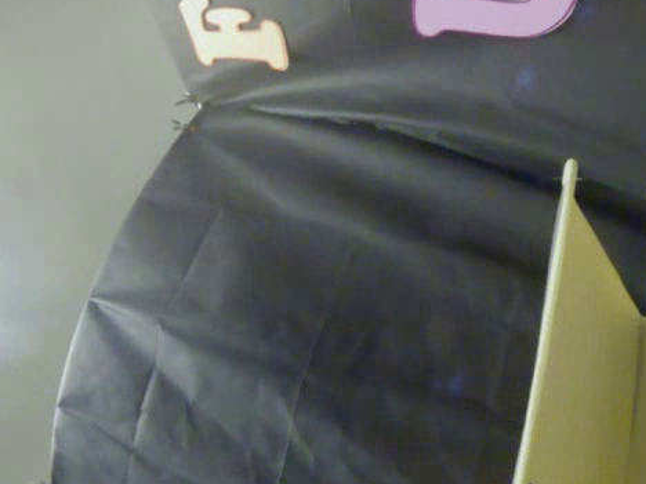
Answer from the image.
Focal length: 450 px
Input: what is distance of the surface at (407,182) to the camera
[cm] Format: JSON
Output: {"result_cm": 100.5}
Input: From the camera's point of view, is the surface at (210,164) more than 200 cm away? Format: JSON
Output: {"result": false}
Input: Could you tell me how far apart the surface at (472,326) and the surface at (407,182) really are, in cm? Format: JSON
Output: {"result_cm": 40.0}
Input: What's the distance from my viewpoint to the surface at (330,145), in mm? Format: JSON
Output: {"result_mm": 1115}
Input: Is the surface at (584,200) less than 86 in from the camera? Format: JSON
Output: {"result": true}
